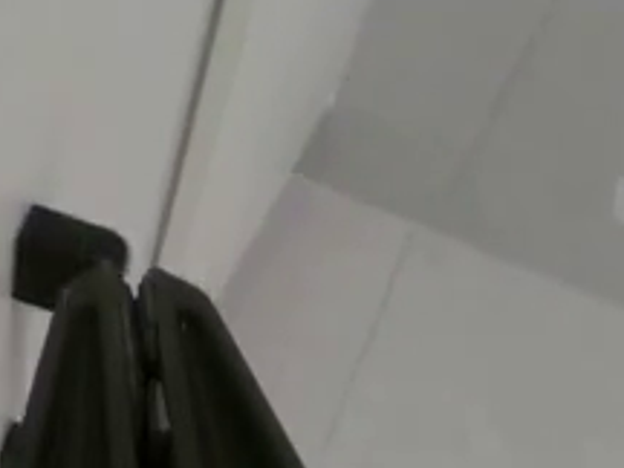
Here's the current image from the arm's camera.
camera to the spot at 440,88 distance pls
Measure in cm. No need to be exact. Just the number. 116
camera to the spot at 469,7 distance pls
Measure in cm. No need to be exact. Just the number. 109
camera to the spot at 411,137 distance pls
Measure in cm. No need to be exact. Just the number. 120
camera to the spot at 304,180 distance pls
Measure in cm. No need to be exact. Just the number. 115
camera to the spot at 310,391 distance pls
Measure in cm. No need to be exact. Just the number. 97
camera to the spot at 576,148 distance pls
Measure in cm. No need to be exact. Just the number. 115
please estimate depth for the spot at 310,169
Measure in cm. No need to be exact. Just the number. 126
